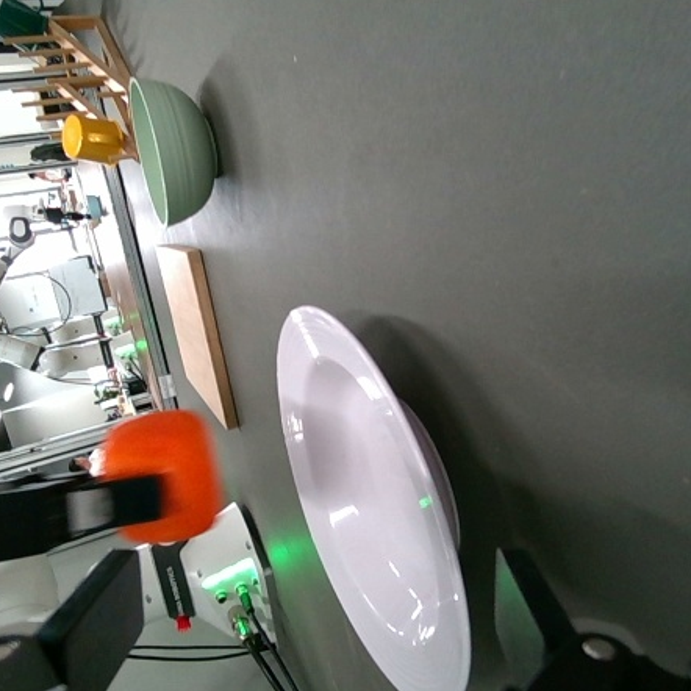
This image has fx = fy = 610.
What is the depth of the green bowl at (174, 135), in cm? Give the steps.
Actual span ~ 11.2 cm
Edges: (162, 83), (191, 214)
Apparent span = sqrt((191 - 162)**2 + (214 - 83)**2) = 134 px
Distance from the camera = focal length * actual span / apparent span = 610 * 11.2 / 134 = 51.0 cm
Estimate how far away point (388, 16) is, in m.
0.244
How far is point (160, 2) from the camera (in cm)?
61.7
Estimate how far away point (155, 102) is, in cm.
50.5
